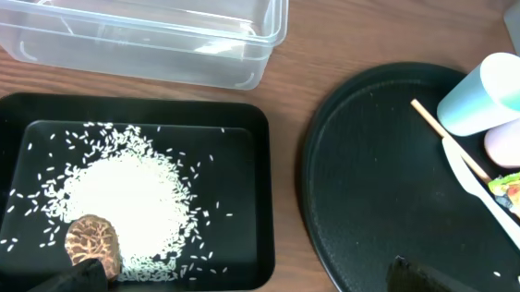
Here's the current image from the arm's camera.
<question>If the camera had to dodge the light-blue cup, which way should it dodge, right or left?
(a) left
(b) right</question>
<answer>(a) left</answer>
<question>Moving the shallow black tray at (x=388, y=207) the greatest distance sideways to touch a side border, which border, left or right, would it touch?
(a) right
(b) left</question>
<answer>(b) left</answer>
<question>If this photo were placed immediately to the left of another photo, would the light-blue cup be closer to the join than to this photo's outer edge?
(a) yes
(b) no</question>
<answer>(a) yes</answer>
